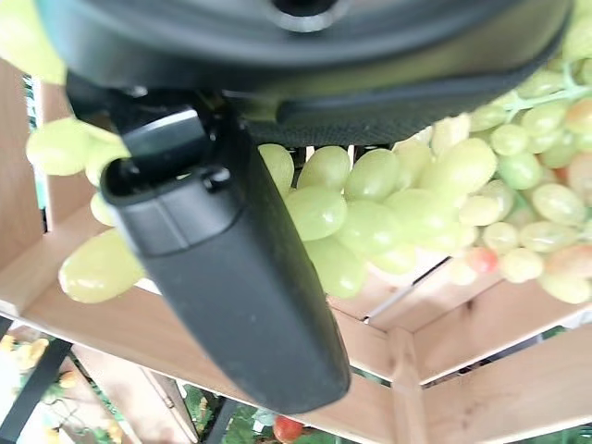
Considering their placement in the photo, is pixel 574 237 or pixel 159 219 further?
pixel 574 237

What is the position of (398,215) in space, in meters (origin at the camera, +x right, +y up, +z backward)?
(0.037, 0.005, -0.099)

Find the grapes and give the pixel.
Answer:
(388,203)

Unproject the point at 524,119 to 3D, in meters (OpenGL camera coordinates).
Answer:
(0.128, 0.062, -0.154)

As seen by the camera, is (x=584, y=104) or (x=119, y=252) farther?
(x=584, y=104)

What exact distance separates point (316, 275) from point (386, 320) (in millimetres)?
284

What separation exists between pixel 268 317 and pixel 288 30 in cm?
5.9

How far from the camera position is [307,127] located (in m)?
0.070

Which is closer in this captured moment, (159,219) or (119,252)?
(159,219)

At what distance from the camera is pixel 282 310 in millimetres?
68

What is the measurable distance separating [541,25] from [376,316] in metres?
0.312

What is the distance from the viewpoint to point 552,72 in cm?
14.2

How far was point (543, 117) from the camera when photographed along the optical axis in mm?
149

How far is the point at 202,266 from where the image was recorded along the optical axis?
58mm

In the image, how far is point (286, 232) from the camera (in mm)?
71

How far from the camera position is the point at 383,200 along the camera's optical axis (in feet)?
0.328

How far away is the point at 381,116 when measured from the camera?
0.207 ft

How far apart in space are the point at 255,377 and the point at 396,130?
7.8 cm
